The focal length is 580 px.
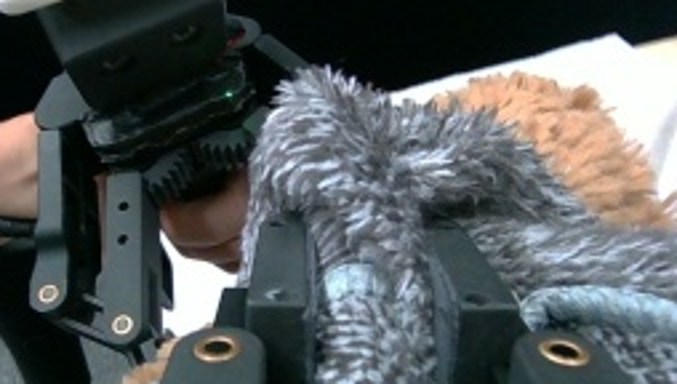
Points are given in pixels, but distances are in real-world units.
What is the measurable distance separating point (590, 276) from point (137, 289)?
10.8cm

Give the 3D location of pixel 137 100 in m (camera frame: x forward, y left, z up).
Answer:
(0.176, 0.062, 0.028)

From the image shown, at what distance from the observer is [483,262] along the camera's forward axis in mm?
86

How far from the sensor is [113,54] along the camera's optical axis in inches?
5.99

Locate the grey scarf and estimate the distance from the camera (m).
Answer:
(374, 174), 0.095 m

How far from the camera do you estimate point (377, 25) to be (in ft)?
3.662

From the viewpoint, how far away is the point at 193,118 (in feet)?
0.579

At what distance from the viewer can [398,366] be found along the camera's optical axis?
3.06 inches

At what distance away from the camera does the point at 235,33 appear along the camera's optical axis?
0.623 feet

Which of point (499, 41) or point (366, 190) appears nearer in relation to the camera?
point (366, 190)

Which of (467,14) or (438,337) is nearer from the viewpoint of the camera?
(438,337)

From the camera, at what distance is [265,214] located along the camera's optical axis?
0.320 ft

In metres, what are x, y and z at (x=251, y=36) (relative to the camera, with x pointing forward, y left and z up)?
(0.191, 0.029, 0.051)

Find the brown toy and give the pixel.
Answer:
[561,134]

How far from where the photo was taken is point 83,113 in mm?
176

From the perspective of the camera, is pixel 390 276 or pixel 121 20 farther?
pixel 121 20

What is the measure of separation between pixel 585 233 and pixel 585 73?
529mm

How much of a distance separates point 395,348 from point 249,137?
0.377 feet

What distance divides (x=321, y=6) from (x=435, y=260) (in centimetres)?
105.4
